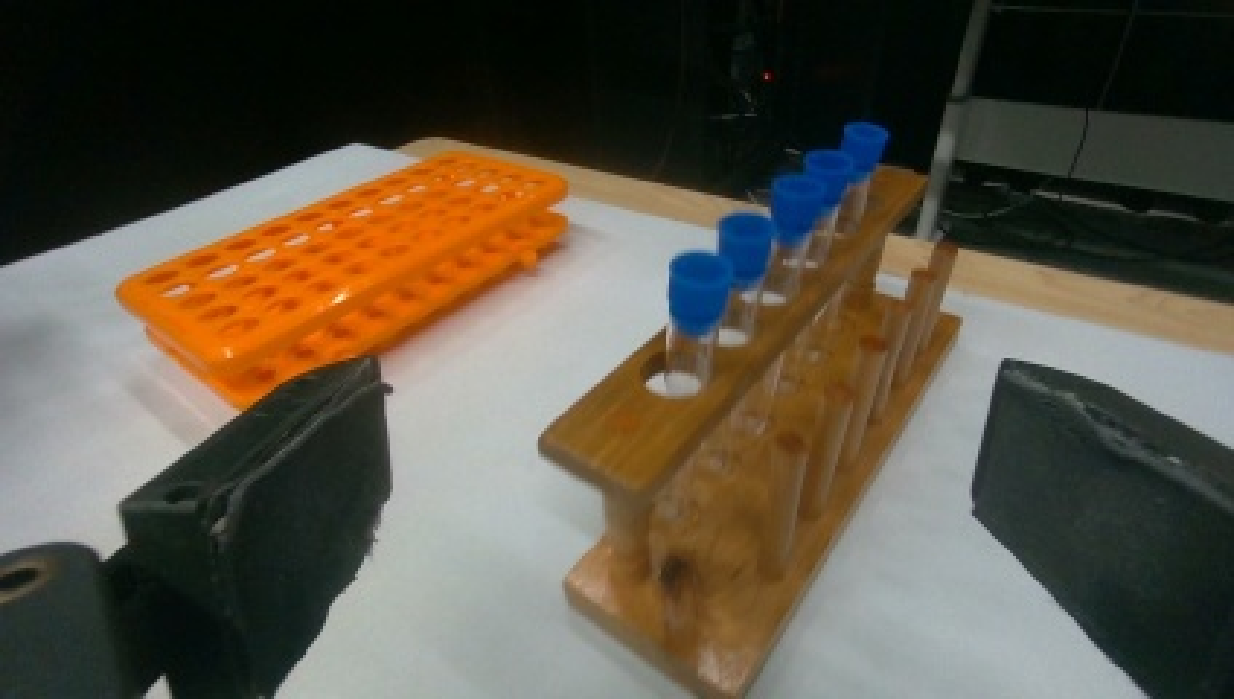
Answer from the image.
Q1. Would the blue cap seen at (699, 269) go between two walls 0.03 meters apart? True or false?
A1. true

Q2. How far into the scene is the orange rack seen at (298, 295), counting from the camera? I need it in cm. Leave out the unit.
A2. 31.9

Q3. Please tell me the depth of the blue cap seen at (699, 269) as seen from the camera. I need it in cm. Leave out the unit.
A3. 17.0

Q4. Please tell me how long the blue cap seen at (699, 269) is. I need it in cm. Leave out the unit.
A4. 2.2

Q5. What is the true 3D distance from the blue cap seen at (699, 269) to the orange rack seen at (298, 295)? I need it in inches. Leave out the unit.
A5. 9.3

